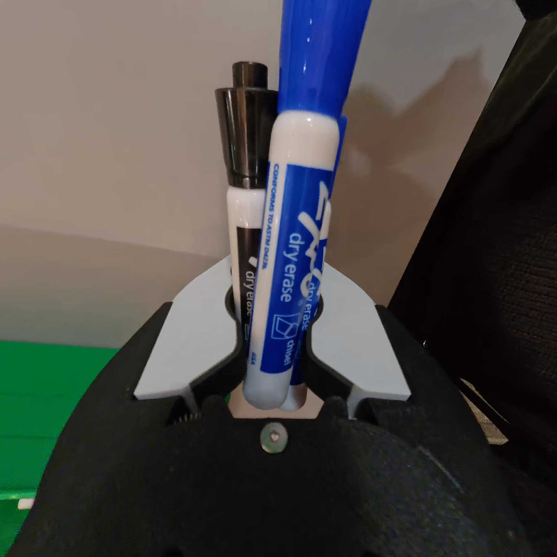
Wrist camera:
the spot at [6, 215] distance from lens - 0.142m.
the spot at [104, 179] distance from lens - 0.141m.
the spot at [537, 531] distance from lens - 0.157m.
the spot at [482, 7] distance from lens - 0.131m.
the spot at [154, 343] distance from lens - 0.076m.
